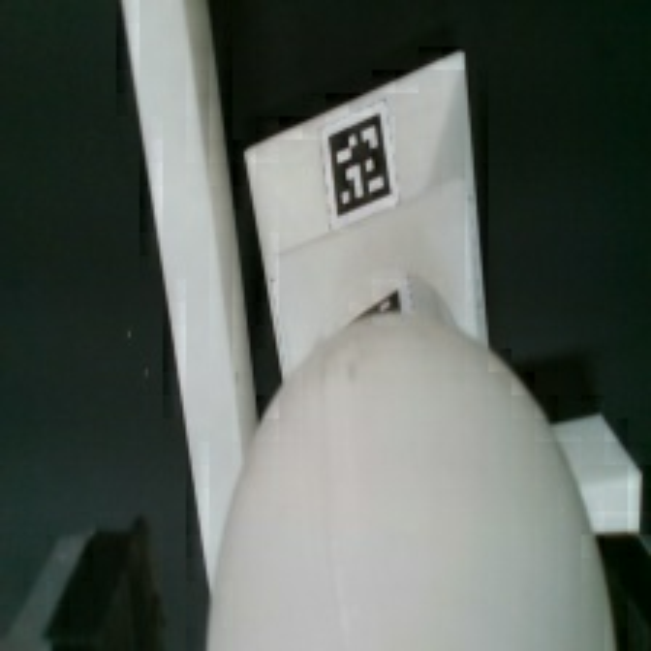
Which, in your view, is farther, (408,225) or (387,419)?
(408,225)

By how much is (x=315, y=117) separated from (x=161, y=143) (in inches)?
2.32

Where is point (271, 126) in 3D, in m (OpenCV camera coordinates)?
(-0.023, -0.044, 0.184)

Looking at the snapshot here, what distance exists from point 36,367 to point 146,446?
0.169 feet

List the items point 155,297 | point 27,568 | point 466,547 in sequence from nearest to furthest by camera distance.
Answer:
point 466,547
point 155,297
point 27,568

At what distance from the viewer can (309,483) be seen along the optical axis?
2.73 inches

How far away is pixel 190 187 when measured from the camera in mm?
158

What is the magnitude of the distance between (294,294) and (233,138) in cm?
4.3

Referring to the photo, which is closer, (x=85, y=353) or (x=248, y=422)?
(x=248, y=422)

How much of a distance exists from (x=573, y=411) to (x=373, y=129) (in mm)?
114

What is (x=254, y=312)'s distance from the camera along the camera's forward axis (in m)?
0.196

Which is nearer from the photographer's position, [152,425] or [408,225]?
[408,225]

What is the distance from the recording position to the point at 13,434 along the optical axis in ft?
0.691

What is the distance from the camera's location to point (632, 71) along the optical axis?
0.177 m

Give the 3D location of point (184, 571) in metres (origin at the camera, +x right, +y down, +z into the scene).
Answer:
(-0.070, 0.068, 0.221)

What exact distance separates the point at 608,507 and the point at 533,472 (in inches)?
5.30

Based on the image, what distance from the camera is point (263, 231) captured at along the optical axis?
0.185 meters

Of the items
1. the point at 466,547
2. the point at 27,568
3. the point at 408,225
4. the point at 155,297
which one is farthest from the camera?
the point at 27,568

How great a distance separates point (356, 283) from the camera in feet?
0.596

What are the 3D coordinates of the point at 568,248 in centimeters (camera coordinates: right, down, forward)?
(9.8, -1.7, 18.9)

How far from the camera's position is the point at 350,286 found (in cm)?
18.2

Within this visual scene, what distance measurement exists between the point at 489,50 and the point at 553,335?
0.073m

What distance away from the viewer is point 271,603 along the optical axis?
0.218 ft
